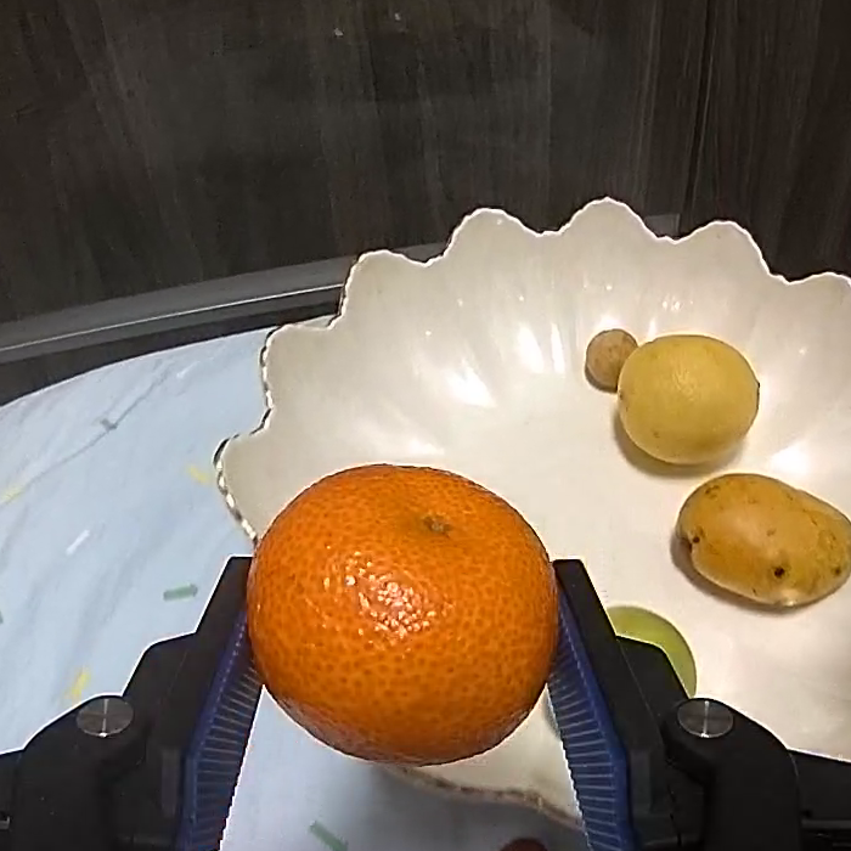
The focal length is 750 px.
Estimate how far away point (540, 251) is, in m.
0.35
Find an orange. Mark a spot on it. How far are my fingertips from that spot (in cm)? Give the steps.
Where the fingertips would meet: at (401, 582), depth: about 13.1 cm
Orange: at (401, 595), depth: about 9.1 cm
Forward = object depth - fingertip depth = 9.1 - 13.1 = -4.0 cm
Right of the fingertips: about 0.0 cm
Down from the fingertips: about -0.9 cm
Distance = sqrt(forward^2 + right^2 + down^2) = sqrt((-4.0)^2 + 0.0^2 + (-0.9)^2) = 4.1 cm
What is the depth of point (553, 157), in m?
0.51
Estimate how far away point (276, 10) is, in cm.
40.7
